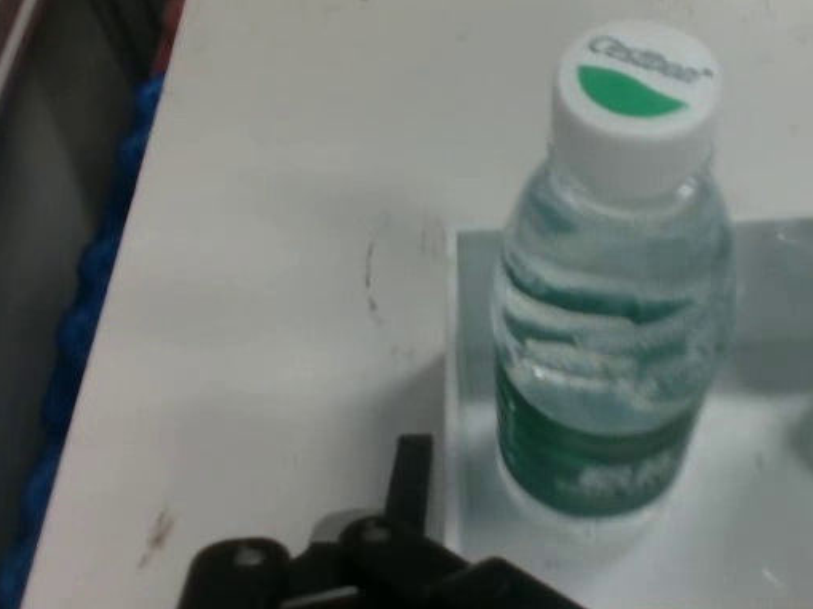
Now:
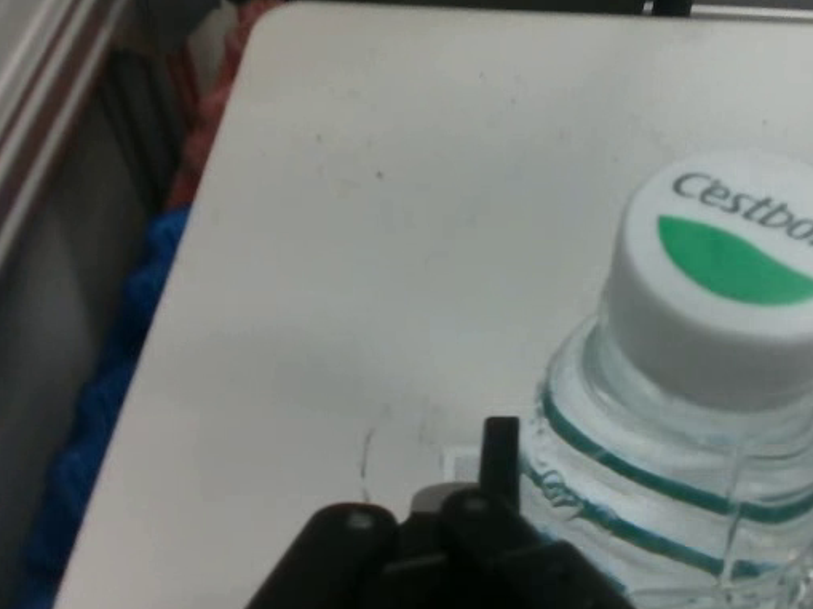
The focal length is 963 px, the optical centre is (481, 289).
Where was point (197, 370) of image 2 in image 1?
[193, 195]
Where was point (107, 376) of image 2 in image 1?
[107, 241]
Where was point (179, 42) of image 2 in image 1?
out of view
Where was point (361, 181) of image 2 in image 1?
[345, 5]
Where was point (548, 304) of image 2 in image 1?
[543, 113]
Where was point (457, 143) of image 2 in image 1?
out of view
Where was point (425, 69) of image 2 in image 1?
out of view
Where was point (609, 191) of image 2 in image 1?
[600, 0]
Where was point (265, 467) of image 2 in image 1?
[270, 281]
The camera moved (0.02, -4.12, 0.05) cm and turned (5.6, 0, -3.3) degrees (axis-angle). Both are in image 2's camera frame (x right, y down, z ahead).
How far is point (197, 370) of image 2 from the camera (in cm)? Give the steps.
In image 1: (193, 195)
Lens distortion: small
Corrected for the turn = (193, 195) rotated by (-5.6, 0, 3.3) degrees = (198, 273)
Shift in y = 273 - 370 = -97 px
Pixels from centre = 273 - 289 = -16 px
Depth = (focal length * move down - pixels from centre * move ahead) / shift = (963 * (-4.12) - (-16) * 0.05) / (-97) = (-3967.56 - (-0.8)) / (-97) = -3966.76 / (-97) = 40.9 cm
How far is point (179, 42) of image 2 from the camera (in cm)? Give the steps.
In image 1: out of view, so can't triangulate
Depth: about 72.6 cm
